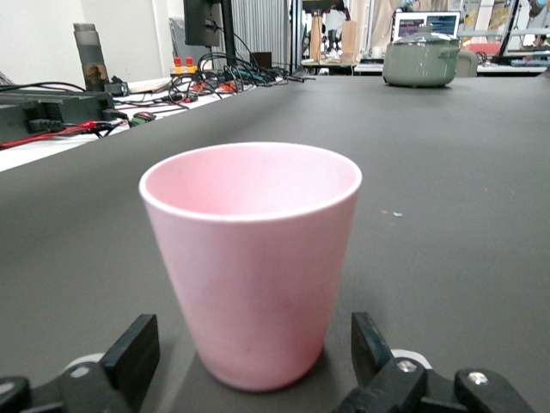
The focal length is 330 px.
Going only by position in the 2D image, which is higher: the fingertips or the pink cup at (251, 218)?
the pink cup at (251, 218)
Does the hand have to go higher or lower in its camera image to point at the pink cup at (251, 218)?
up
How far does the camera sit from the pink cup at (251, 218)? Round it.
about 8 centimeters
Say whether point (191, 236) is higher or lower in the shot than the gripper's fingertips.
higher
